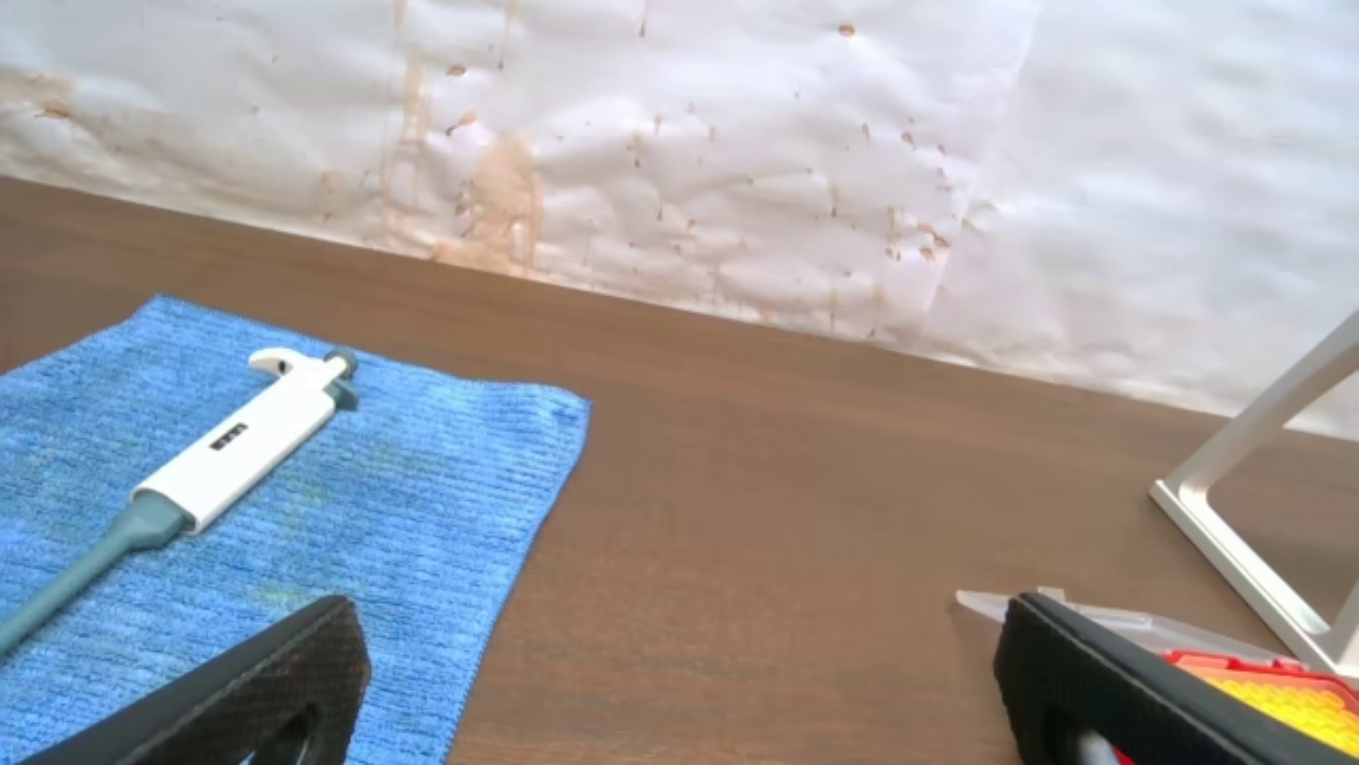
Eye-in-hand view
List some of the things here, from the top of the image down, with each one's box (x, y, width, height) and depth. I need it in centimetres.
- blue cloth: [0, 298, 588, 465]; 34.2 cm
- white stand: [1151, 312, 208, 368]; 48.4 cm
- white and gray pipette: [0, 348, 357, 309]; 29.8 cm
- red and yellow box: [1166, 650, 193, 106]; 27.3 cm

